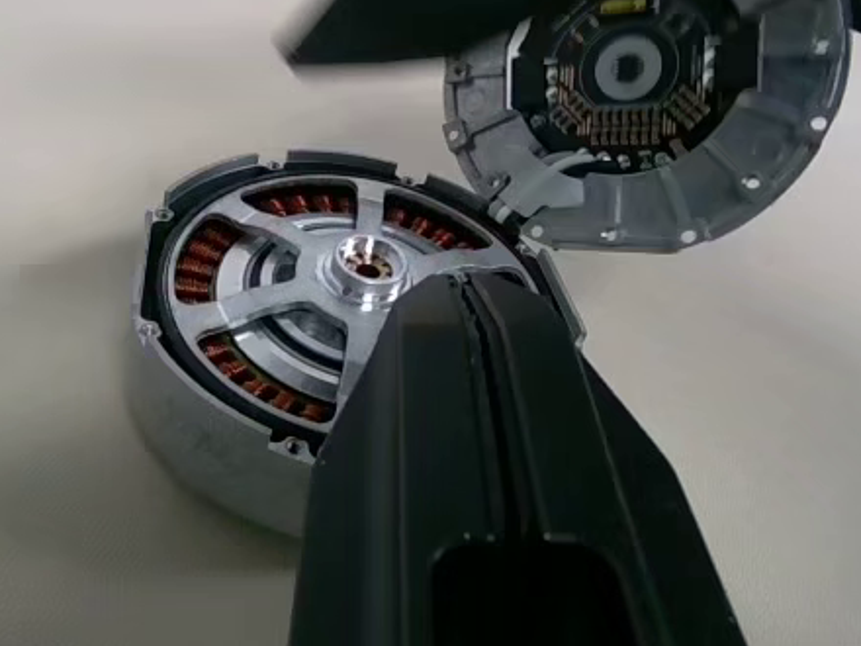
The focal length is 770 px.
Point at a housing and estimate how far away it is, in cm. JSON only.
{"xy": [282, 353], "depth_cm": 13.4}
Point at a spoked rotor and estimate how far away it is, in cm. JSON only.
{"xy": [339, 276], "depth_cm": 14.3}
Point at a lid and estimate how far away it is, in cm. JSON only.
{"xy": [650, 89], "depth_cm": 15.0}
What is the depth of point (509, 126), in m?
0.162
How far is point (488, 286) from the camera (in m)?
0.089
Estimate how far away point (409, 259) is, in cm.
15.1
